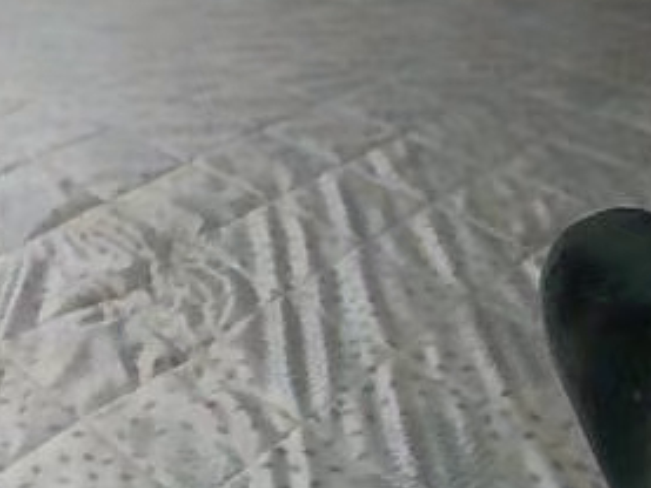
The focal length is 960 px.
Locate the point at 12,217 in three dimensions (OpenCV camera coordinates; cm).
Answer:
(-25.3, -2.2, 75.1)

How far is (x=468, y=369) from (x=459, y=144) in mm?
318

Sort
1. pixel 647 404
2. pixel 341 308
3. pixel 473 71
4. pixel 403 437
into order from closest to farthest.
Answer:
pixel 647 404
pixel 403 437
pixel 341 308
pixel 473 71

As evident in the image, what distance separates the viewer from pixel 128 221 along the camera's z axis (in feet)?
2.503

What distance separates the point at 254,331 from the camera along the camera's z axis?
66.5 cm

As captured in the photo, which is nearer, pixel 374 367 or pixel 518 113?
pixel 374 367

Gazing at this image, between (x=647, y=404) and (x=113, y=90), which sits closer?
(x=647, y=404)

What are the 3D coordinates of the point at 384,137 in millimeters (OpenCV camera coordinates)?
(53, -102, 919)

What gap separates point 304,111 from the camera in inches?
37.26

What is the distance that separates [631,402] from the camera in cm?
8.9

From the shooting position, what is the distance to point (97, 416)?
22.99 inches

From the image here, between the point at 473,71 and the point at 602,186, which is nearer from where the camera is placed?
the point at 602,186

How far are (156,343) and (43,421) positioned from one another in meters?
0.100

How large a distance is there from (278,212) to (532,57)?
1.472ft

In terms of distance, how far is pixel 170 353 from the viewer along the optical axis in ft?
2.093

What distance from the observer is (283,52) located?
1.062 metres

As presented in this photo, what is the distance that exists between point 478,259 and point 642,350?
0.687m

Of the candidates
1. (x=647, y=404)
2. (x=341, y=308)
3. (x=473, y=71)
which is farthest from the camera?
(x=473, y=71)

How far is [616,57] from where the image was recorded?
1.122 m

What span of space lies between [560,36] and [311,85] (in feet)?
1.121

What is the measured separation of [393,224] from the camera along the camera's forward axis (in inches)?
31.36

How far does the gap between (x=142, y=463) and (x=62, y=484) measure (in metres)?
0.048

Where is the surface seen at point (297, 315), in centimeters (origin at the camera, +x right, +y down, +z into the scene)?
(-2.1, 5.1, 68.5)
